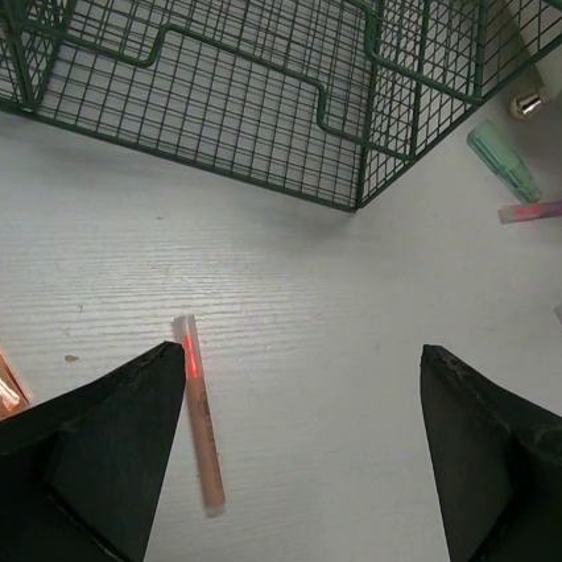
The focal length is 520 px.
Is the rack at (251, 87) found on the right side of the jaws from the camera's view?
no
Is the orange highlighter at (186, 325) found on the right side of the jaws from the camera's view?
no
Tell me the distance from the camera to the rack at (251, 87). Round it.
38 cm
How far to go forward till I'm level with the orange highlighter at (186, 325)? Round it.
11 cm
